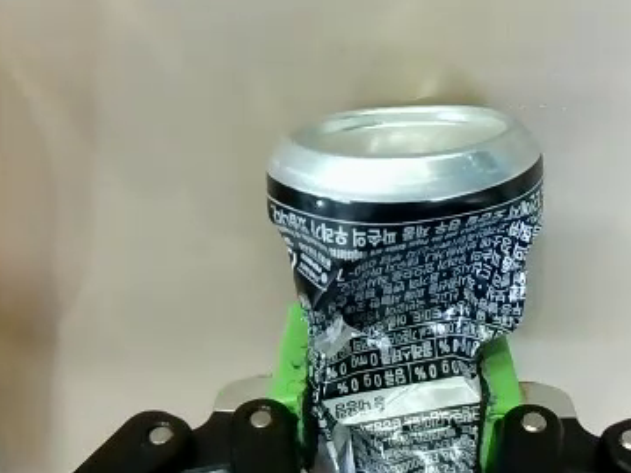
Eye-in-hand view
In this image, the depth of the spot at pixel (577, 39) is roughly 129 mm.
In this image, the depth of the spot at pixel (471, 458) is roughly 120 mm.
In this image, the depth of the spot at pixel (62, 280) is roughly 170 mm.
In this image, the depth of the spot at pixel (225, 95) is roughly 143 mm.
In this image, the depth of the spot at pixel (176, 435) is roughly 104 mm.
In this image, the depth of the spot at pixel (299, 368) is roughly 123 mm.
